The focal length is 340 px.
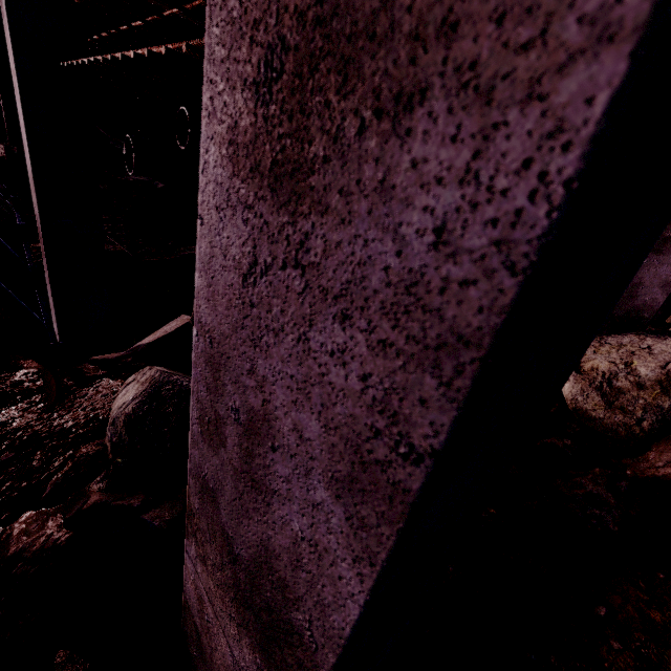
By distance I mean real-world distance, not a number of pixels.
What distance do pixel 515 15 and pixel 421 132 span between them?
89 mm

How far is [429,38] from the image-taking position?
0.27 meters

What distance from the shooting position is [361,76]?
12.9 inches

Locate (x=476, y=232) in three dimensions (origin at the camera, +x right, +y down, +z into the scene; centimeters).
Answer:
(11, -8, 27)

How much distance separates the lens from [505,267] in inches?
10.1

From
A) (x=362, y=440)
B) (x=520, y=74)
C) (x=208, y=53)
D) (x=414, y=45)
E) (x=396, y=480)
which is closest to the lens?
(x=520, y=74)

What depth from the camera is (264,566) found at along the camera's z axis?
67 cm

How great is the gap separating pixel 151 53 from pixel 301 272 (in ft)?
5.89

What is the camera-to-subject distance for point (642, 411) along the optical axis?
266 cm

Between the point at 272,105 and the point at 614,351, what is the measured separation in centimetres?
362

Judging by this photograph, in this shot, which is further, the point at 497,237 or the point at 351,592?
the point at 351,592

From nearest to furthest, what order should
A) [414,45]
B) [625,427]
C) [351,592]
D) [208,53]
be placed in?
1. [414,45]
2. [351,592]
3. [208,53]
4. [625,427]

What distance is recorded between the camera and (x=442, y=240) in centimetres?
29

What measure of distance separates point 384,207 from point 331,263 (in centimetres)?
9

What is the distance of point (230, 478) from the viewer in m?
0.74

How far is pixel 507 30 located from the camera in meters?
0.23

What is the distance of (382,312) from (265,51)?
1.23 ft

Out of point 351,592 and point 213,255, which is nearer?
point 351,592

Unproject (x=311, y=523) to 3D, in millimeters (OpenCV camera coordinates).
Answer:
(-36, 290, 517)

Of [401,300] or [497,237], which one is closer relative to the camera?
[497,237]

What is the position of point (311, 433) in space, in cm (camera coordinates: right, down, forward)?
(-3, 14, 48)

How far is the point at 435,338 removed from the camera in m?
0.31

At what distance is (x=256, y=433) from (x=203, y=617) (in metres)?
0.91
